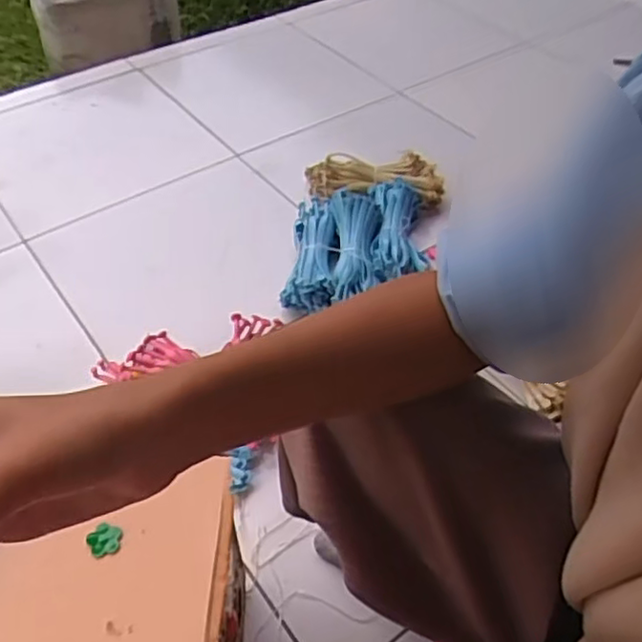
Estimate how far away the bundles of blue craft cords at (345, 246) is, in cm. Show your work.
Endpoints: (279, 298), (425, 256)
Physical size ≈ 22.3 cm
Apparent size = √((425 - 279)² + (298 - 256)²) = 152 px
Focal length ≈ 650 px
Depth = focal length · physical size / apparent size = 650 · 22.3 / 152 = 95.4 cm
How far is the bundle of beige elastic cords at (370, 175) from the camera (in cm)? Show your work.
Endpoints: (305, 169), (444, 183)
Physical size ≈ 22.8 cm
Apparent size = √((444 - 305)² + (183 - 169)²) = 140 px
Depth = focal length · physical size / apparent size = 650 · 22.8 / 140 = 105.9 cm
